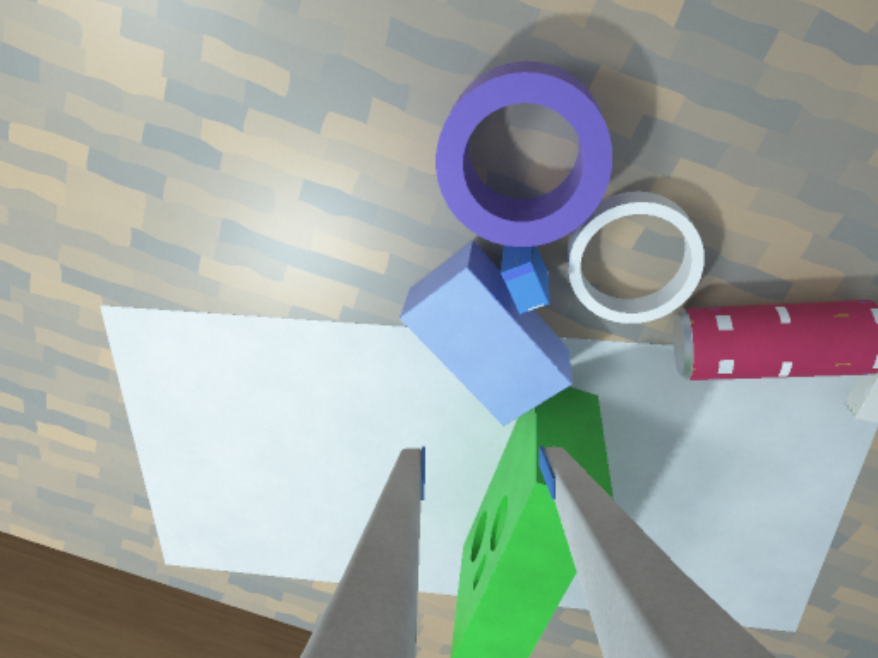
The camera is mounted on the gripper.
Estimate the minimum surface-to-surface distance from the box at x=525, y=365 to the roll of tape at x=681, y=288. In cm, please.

3.8 centimetres

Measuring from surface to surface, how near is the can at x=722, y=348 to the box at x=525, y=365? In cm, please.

7.9 centimetres

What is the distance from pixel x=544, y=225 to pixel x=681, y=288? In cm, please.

11.6 centimetres

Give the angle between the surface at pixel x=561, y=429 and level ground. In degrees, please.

90 deg

